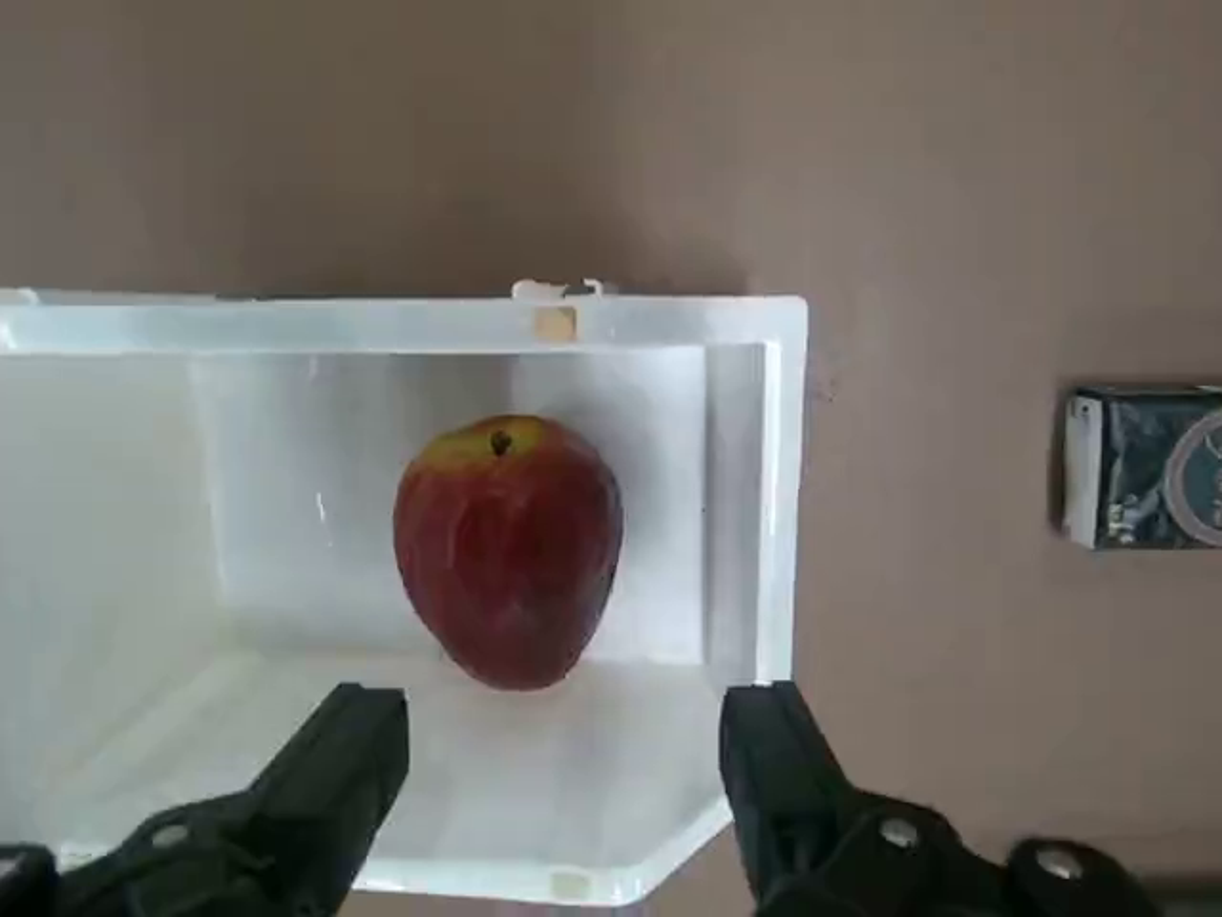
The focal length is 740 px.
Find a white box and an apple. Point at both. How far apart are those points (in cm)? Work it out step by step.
White box: pixel (205, 453), depth ≈ 28.7 cm
Apple: pixel (506, 505), depth ≈ 21.0 cm
Offset in the image plane ≈ 13.1 cm
Depth offset = 28.7 - 21.0 = 7.7 cm
Total distance = √(offset in the image plane² + depth offset²) = √(13.1² + 7.7²) = 15.2 cm
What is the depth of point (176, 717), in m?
0.262
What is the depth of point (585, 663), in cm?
29.5
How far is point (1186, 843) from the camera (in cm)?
29.6
